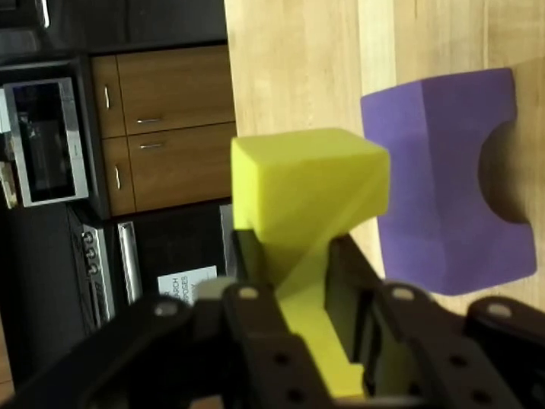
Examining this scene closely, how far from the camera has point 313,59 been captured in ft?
1.10

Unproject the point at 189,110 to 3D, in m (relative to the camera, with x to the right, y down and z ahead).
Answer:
(-0.374, -0.426, 2.490)

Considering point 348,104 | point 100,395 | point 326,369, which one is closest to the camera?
point 100,395

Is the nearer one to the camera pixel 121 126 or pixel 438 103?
pixel 438 103

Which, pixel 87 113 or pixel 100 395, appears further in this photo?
pixel 87 113

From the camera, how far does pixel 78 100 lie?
2349 mm

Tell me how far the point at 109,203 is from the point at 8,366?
1.04m

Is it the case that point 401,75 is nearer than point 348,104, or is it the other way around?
point 401,75

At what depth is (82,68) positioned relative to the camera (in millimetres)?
2245

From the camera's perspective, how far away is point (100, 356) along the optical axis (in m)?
0.10

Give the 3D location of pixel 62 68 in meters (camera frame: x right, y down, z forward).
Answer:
(-0.961, -0.622, 2.457)

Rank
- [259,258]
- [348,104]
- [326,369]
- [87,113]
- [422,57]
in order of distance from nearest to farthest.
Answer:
[259,258]
[326,369]
[422,57]
[348,104]
[87,113]

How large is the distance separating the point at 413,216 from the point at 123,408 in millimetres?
144

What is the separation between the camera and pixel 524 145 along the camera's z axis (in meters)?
0.22

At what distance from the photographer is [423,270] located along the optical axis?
21.4 cm

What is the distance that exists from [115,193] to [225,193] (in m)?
0.53

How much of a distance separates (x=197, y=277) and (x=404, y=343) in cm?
256.5

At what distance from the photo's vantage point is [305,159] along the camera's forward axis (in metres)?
0.15

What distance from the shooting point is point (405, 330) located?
114 mm

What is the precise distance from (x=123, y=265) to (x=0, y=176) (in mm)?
721

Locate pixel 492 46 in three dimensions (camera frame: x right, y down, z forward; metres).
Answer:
(0.080, -0.058, 0.221)

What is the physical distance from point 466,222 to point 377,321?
0.308 ft

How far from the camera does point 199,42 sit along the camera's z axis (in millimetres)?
2440
